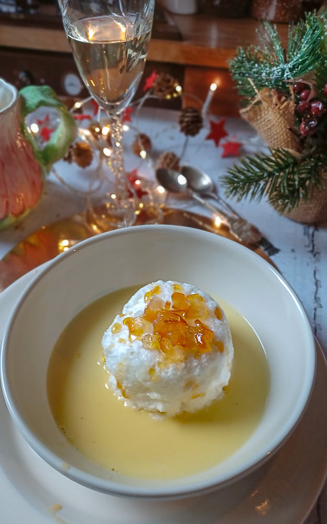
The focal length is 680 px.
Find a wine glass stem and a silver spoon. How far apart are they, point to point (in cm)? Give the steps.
Wine glass stem: pixel (117, 155), depth ≈ 51.6 cm
Silver spoon: pixel (231, 221), depth ≈ 51.4 cm
Difference in the image plane ≈ 10.0 cm
Depth difference = 51.6 − 51.4 = 0.2 cm
Total distance = √(difference in the image plane² + depth difference²) = √(10.0² + 0.2²) = 10.0 cm
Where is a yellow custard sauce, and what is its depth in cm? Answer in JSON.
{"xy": [138, 427], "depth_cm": 37.7}
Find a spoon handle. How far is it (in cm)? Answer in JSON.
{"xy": [233, 223], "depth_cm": 51.1}
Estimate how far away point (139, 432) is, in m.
0.375
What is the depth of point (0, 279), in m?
0.468
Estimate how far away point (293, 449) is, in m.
0.358
